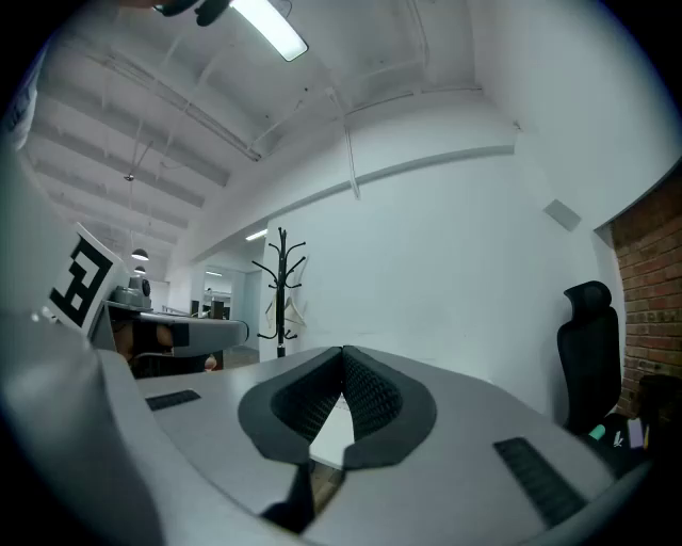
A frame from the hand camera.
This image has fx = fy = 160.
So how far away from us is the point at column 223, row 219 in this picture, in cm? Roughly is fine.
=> 241
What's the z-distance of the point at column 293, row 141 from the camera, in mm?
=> 1858
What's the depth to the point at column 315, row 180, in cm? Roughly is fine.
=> 140
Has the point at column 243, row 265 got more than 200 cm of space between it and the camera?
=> yes
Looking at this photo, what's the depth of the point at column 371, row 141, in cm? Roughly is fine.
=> 120
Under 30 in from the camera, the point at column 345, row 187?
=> no
